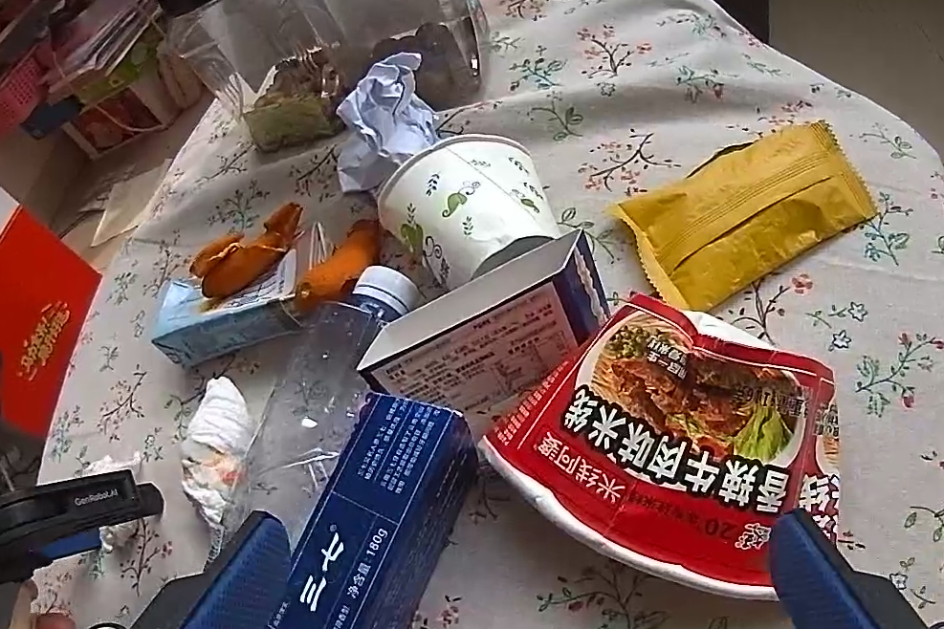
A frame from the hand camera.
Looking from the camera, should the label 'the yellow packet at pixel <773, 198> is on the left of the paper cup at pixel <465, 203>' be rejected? Yes
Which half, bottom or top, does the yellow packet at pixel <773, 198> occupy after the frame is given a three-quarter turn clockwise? Top
